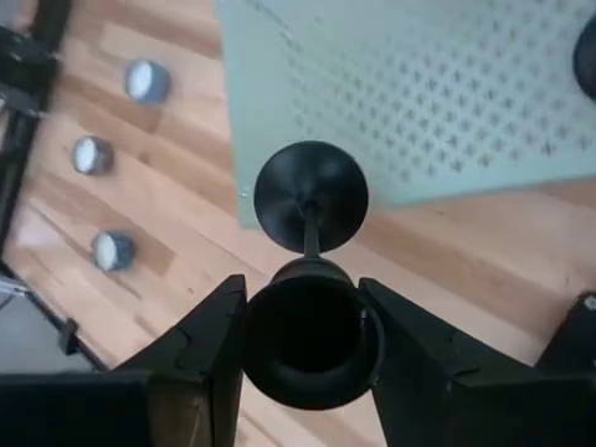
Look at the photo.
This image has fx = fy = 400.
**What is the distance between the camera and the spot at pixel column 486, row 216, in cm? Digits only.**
40

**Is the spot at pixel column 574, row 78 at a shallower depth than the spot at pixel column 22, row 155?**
Yes

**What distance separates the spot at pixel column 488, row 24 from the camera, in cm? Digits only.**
26

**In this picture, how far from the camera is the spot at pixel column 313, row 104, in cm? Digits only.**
31

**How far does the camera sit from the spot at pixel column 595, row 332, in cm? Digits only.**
34

